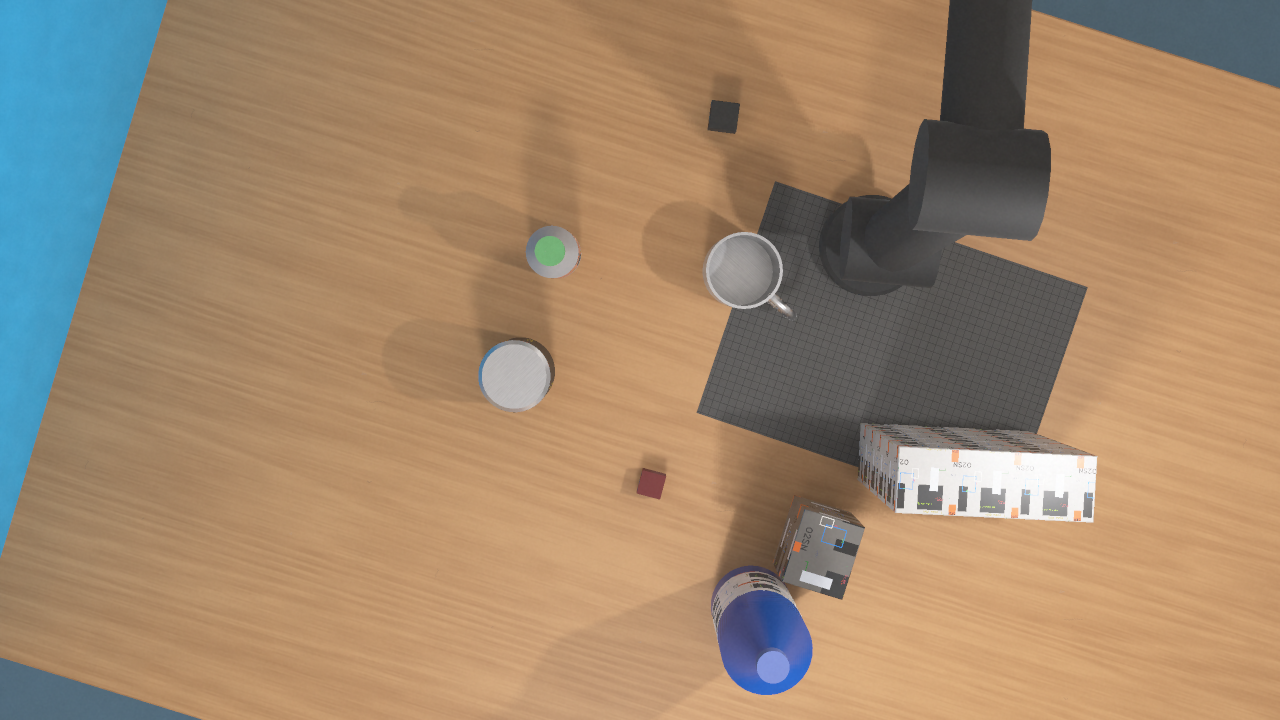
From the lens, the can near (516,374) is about 1.80 m away.
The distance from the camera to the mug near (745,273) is 1.90 m.
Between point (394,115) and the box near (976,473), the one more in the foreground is the box near (976,473).
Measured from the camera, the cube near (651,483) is 1.89 m away.
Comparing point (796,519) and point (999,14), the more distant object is point (796,519).
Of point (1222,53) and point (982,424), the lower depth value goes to point (982,424).
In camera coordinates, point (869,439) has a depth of 1.83 m.
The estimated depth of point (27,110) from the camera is 1.59 m.
